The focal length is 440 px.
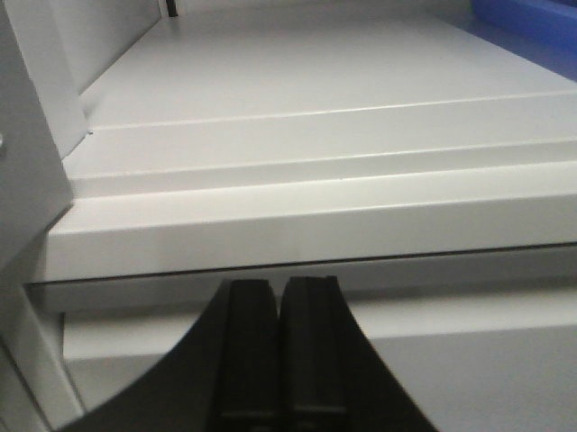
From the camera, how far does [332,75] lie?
0.301 meters

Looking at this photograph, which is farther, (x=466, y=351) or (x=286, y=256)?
(x=466, y=351)

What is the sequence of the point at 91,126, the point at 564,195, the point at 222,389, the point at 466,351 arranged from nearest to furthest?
the point at 222,389, the point at 564,195, the point at 466,351, the point at 91,126

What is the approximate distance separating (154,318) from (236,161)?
0.080 m

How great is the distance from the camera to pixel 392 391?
72 millimetres

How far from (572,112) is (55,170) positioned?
241 millimetres

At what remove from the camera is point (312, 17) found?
0.492 meters

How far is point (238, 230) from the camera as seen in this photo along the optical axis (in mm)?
174

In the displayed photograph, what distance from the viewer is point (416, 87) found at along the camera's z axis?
26.7cm

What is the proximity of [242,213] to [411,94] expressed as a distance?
139 mm

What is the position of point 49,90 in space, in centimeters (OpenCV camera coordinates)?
(-10.4, -4.8, 20.3)

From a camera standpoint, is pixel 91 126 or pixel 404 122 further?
pixel 91 126

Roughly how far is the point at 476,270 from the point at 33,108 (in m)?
0.188

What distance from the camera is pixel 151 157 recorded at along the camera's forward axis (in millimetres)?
206

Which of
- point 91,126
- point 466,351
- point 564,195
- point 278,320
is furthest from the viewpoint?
point 91,126

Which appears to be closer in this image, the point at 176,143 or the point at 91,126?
the point at 176,143

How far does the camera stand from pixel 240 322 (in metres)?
0.094

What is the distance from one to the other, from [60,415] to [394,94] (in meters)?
0.243

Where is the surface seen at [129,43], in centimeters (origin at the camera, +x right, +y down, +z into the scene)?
(-14.0, -14.4, 42.2)

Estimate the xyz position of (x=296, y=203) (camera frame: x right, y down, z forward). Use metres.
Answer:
(0.007, 0.003, 0.179)

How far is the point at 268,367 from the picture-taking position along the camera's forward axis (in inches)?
3.15

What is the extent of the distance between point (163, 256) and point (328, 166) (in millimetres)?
79

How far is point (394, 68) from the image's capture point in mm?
303
